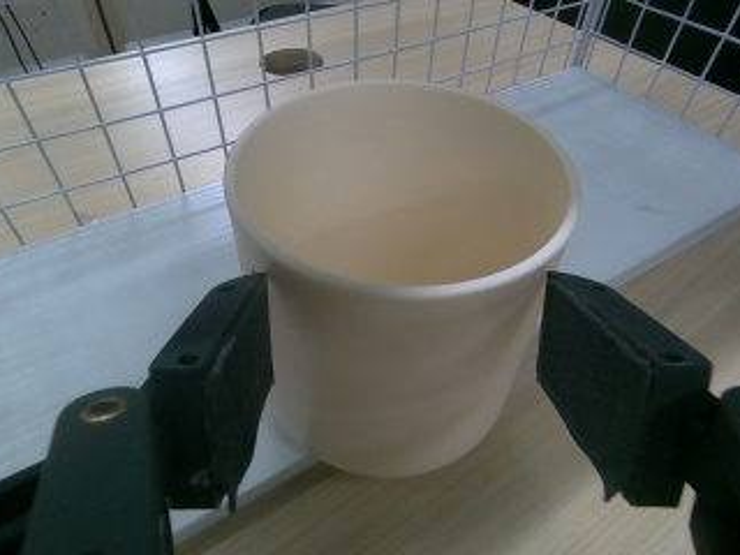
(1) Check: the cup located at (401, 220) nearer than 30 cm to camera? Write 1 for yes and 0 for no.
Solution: 1
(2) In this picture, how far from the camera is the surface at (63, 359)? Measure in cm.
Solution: 18.3
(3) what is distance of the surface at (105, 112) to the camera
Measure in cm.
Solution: 32.6
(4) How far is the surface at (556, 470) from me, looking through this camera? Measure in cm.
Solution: 17.7
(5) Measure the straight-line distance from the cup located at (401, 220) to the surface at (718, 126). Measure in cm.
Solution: 27.9
